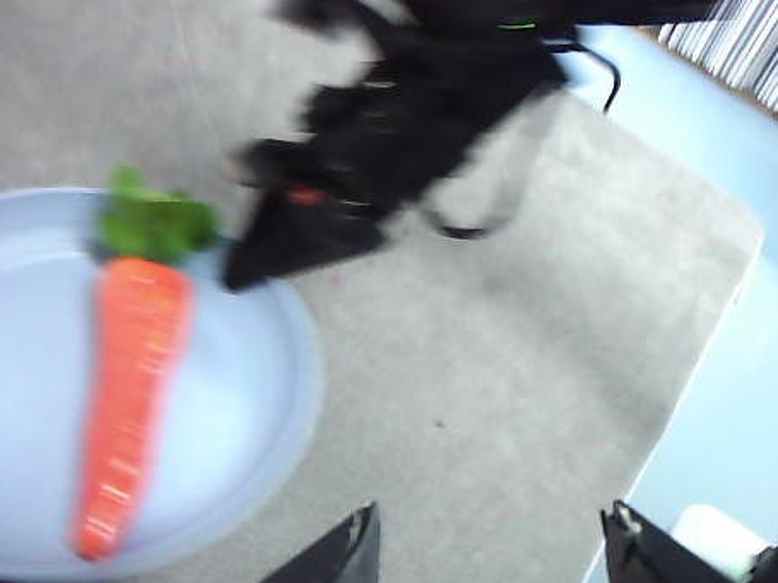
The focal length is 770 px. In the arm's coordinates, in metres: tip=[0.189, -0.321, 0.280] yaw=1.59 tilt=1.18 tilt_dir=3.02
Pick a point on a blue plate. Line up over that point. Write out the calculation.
Blue plate: at (269, 370)
Where the gripper would land: below the picture
Gap right in the picture ≈ -0.056 m
Gap up in the picture ≈ 0.246 m
Picture right, in the arm's axes = (cos(yaw), sin(yaw)) = (cos(1.59), sin(1.59)) = (-0.019, 1.000)
Picture up, in the arm's axes = (-sin(yaw), cos(yaw)) = (-1.000, -0.019)
Move = gap right · picture right + gap up · picture up = -0.056 · (-0.019, 1.000) + 0.246 · (-1.000, -0.019) = (-0.245, -0.061) m
Goal = tip + move = (0.189, -0.321) + (-0.245, -0.061) = (-0.056, -0.382) m
Length of the move = √((-0.245)² + (-0.061)²) = 0.252 m
Lined up before the move (within 0.02 m)? 0.252 ≥ 0.02, so no
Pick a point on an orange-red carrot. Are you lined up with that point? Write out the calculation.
Orange-red carrot: at (129, 388)
Where the gripper would land: below the picture
Gap right in the picture ≈ -0.118 m
Gap up in the picture ≈ 0.201 m
Picture right, in the arm's axes = (cos(yaw), sin(yaw)) = (cos(1.59), sin(1.59)) = (-0.019, 1.000)
Picture up, in the arm's axes = (-sin(yaw), cos(yaw)) = (-1.000, -0.019)
Move = gap right · picture right + gap up · picture up = -0.118 · (-0.019, 1.000) + 0.201 · (-1.000, -0.019) = (-0.199, -0.122) m
Goal = tip + move = (0.189, -0.321) + (-0.199, -0.122) = (-0.010, -0.443) m
Length of the move = √((-0.199)² + (-0.122)²) = 0.233 m
Lined up (within 0.02 m)? 0.233 ≥ 0.02, so no
